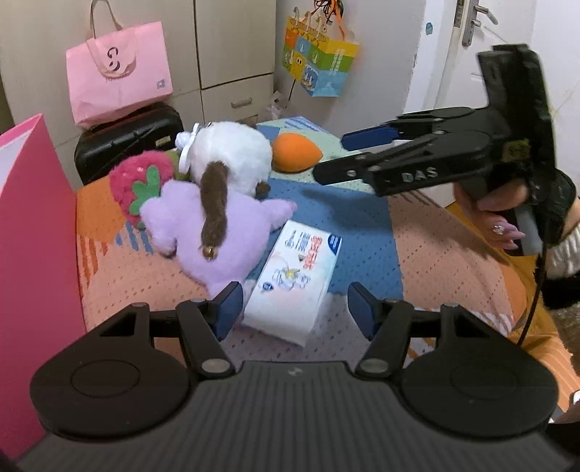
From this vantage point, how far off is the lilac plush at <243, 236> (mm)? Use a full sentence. The lilac plush at <243, 236> appears at a camera distance of 175 mm.
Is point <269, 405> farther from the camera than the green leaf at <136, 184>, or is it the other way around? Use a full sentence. Between point <269, 405> and the green leaf at <136, 184>, the object deeper in the scene is the green leaf at <136, 184>.
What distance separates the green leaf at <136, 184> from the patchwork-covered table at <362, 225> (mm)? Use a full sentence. The patchwork-covered table at <362, 225> lies at a distance from the green leaf at <136, 184> of about 194 mm.
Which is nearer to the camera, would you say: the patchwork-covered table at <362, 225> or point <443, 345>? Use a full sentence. Depth-wise, of the patchwork-covered table at <362, 225> and point <443, 345>, the nearer is point <443, 345>.
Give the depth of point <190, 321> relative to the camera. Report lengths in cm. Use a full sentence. Along the camera's viewing axis, point <190, 321> is 8.5 cm out.
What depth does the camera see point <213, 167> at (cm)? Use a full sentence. Measured from the camera, point <213, 167> is 18.0 cm away.
